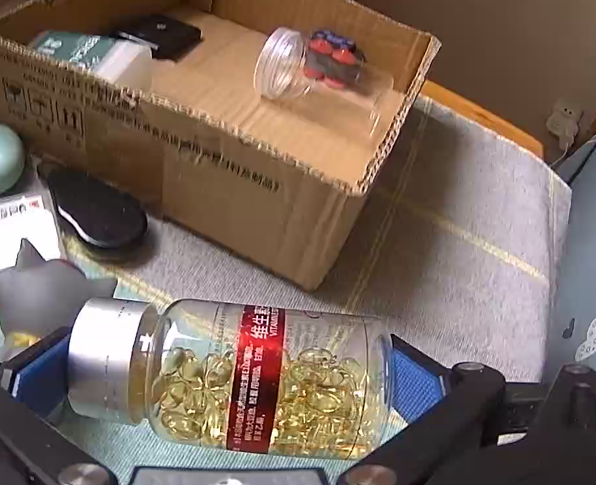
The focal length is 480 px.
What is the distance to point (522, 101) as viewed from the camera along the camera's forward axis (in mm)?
1200

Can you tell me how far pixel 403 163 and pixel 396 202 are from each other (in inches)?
1.83

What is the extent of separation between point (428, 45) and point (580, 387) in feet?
1.202

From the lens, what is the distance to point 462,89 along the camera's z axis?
1.250 m

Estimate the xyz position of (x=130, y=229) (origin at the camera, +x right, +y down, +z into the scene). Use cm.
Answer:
(-9.0, -0.7, 25.2)

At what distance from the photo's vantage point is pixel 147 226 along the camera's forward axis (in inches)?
10.18

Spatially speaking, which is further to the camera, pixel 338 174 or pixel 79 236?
pixel 338 174

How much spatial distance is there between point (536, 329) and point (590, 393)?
24.5 centimetres

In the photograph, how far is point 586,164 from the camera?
99.4 centimetres

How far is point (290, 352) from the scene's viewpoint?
11.9 cm

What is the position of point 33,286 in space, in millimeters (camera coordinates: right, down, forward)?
(-111, 20, 184)

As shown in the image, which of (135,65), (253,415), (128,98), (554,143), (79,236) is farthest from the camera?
(554,143)

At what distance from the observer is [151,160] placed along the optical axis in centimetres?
24.5

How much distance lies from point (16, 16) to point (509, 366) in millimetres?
385

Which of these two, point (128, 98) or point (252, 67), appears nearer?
point (128, 98)

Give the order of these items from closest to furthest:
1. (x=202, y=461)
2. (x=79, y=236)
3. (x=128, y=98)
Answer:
1. (x=202, y=461)
2. (x=128, y=98)
3. (x=79, y=236)

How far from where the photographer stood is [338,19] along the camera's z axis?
15.77 inches

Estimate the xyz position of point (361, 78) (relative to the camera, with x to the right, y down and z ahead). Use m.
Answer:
(0.059, -0.144, 0.413)

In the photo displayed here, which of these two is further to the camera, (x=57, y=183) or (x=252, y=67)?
(x=252, y=67)

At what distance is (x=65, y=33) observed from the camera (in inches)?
11.16

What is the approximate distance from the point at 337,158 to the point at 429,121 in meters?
0.155

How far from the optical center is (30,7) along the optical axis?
26.4 cm

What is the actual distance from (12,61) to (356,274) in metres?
0.240
